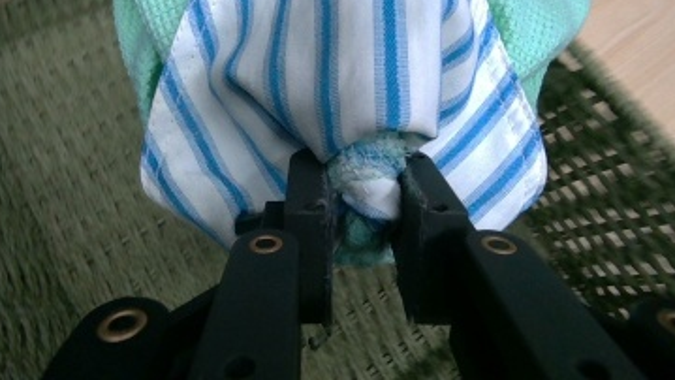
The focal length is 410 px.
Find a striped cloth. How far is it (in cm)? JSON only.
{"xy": [337, 51], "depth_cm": 8.6}
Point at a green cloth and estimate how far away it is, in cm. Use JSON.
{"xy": [538, 8], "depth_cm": 11.3}
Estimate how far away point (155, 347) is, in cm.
5.3
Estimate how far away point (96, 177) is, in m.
0.247
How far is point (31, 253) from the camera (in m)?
0.215
